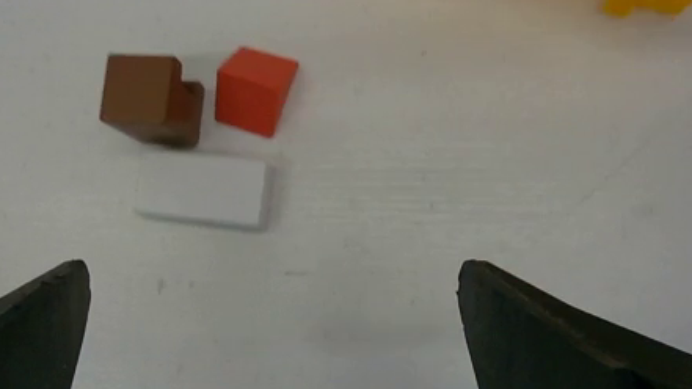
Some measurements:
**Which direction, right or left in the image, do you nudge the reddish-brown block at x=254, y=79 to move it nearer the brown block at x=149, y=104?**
Left.

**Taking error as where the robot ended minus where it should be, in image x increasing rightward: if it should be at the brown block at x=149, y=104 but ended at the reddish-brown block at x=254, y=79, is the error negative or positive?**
Positive.

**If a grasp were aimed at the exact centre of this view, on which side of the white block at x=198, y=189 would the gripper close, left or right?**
Right.

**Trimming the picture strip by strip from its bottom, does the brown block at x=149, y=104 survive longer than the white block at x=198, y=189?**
Yes.

